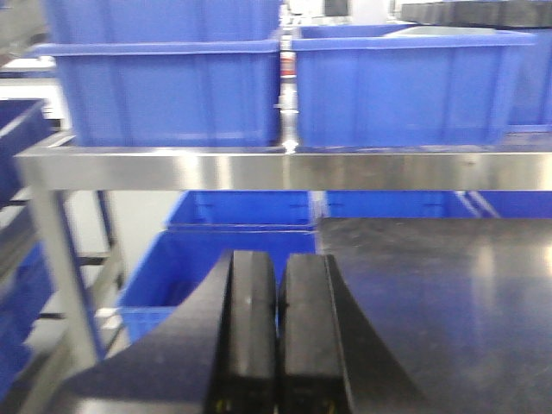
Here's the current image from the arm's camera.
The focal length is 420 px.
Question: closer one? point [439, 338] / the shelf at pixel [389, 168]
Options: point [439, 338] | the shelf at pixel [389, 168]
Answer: point [439, 338]

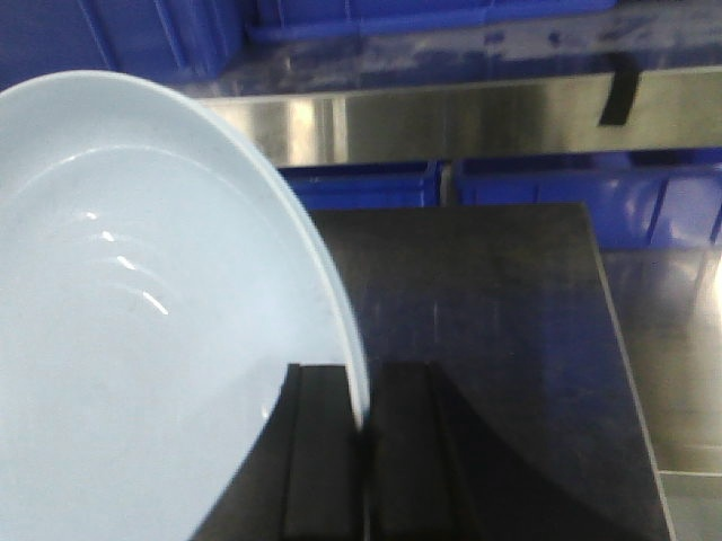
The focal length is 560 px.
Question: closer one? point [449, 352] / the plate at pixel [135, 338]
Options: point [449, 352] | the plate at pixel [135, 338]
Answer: the plate at pixel [135, 338]

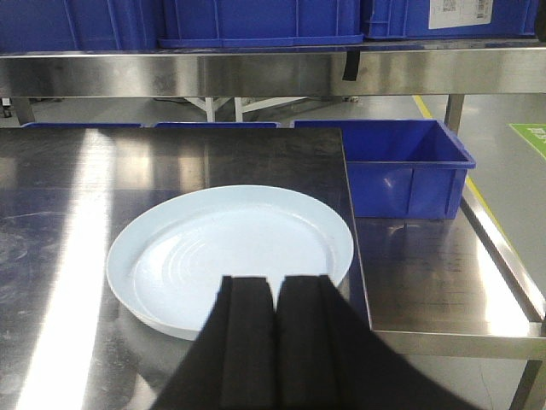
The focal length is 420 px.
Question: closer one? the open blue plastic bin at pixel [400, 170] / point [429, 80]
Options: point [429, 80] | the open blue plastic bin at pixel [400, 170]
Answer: point [429, 80]

